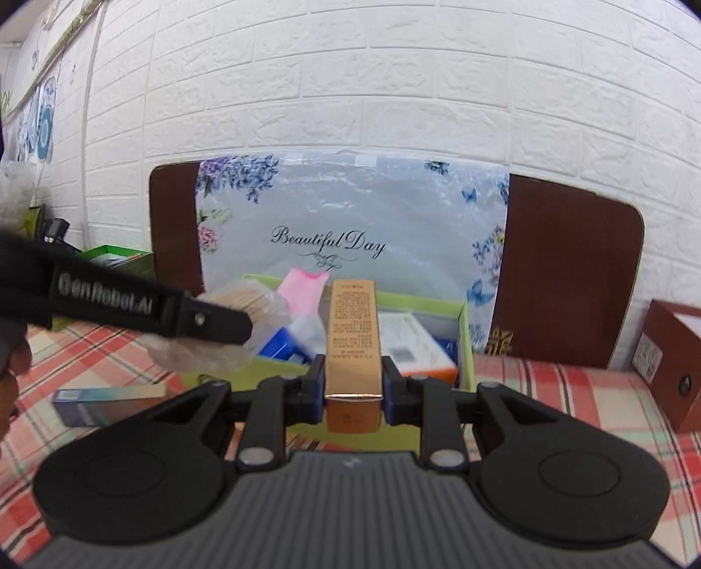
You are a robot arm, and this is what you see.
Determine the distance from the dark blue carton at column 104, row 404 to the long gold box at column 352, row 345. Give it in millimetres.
About 274 millimetres.

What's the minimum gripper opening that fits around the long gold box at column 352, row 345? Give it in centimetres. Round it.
About 2 centimetres.

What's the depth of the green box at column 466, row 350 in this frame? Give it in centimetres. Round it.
About 26 centimetres.

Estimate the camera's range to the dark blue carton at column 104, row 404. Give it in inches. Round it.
About 9 inches.

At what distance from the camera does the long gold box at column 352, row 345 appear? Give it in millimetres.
About 130 millimetres.

